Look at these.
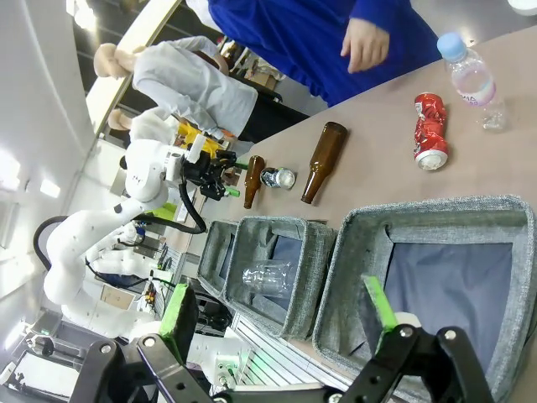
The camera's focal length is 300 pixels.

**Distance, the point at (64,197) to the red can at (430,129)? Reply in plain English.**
It comes to 5.66m.

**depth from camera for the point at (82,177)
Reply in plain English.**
Approximately 5.25m.

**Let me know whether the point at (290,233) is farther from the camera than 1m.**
Nope

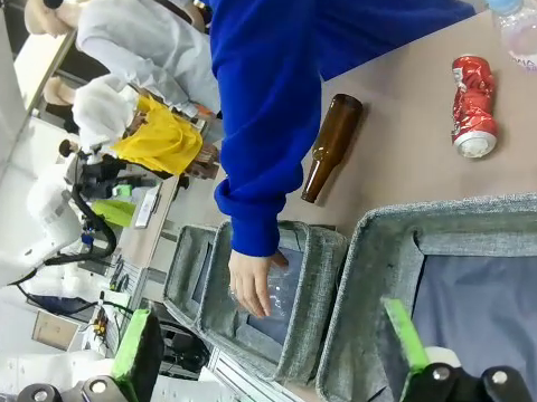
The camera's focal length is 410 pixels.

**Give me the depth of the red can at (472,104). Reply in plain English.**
Its depth is about 0.43m.

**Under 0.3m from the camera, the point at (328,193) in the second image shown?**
Nope

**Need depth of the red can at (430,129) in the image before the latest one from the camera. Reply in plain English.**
Roughly 0.42m from the viewpoint.

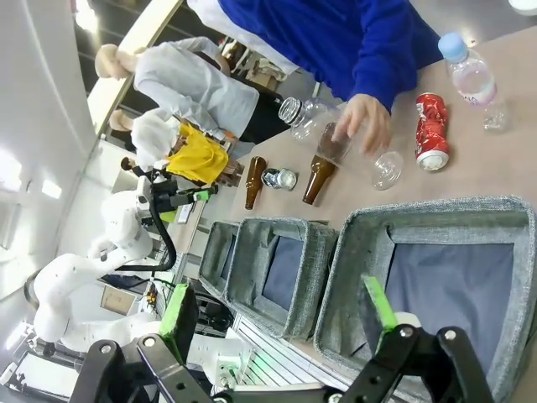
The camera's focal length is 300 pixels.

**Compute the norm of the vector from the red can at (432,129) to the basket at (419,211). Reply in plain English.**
Around 0.16m.

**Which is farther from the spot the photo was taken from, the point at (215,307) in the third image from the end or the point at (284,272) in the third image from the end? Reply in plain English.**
The point at (215,307) in the third image from the end is the more distant one.

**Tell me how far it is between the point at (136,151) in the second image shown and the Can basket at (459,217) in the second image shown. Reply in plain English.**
Just about 2.38m.

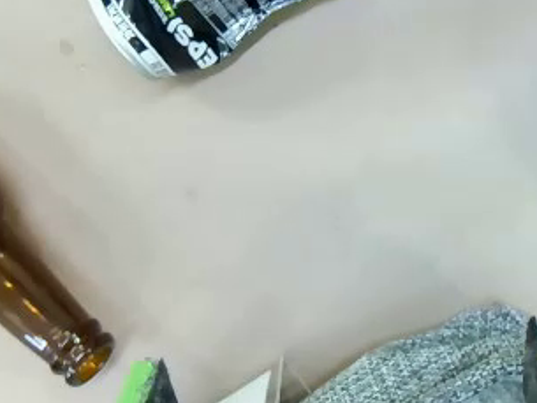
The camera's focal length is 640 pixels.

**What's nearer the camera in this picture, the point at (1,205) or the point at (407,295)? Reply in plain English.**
It's the point at (407,295).

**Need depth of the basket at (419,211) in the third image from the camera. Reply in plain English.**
About 0.35m.

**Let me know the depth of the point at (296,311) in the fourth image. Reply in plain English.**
Estimated at 0.24m.

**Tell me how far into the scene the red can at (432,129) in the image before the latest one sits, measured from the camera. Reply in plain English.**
I'd estimate 0.42m.

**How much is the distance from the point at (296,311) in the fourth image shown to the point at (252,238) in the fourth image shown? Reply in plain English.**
roughly 0.03m

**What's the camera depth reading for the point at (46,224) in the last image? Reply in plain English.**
Estimated at 0.27m.

